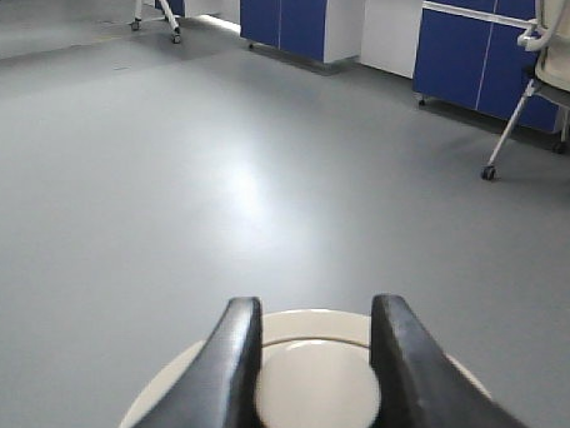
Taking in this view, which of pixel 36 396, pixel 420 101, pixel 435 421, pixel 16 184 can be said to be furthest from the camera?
pixel 420 101

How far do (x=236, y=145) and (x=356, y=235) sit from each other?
893mm

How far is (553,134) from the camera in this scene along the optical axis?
9.806ft

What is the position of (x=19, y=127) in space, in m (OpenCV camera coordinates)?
(-1.190, -0.393, 2.832)

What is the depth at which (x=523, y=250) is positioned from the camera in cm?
203.9

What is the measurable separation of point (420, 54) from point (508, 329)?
1863mm

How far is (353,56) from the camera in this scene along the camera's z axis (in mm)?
3858

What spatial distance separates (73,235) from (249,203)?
611mm

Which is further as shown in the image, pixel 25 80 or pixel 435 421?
pixel 25 80

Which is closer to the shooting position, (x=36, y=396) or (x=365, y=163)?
(x=36, y=396)

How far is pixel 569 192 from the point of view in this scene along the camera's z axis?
243.9 centimetres

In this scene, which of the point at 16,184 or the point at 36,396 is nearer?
the point at 36,396

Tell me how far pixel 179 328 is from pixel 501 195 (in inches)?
54.91

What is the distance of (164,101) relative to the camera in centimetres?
324.0

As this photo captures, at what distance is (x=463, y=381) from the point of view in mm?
89

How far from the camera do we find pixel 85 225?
209.6 cm

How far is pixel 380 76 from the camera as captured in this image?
3.772 m

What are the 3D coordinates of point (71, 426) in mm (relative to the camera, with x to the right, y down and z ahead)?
(-454, 453, 1371)

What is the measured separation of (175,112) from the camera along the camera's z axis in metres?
3.114

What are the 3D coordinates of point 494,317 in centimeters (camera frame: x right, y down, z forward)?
(58.5, 28.8, 172.3)

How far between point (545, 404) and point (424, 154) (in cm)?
148.2

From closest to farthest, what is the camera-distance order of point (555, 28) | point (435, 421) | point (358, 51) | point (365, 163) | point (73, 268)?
point (435, 421) < point (73, 268) < point (555, 28) < point (365, 163) < point (358, 51)

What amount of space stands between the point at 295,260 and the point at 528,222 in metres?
0.895
